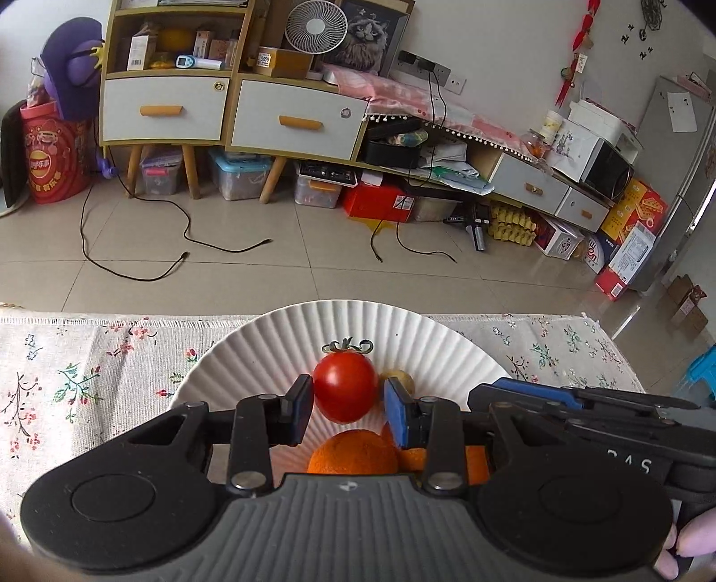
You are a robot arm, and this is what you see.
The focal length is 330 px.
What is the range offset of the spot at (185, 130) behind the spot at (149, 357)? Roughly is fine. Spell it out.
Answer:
Fifty-five centimetres
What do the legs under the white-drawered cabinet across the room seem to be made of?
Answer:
Light-coloured wood
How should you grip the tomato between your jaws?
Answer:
Gently, so it isn't crushed
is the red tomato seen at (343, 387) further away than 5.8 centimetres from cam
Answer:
Yes
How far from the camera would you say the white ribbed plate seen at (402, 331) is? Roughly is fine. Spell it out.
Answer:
Twenty-one centimetres
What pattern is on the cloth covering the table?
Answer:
It has small red flowers with green and dark leafy stems on a white background.
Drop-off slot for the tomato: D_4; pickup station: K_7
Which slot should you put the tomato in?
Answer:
D_4
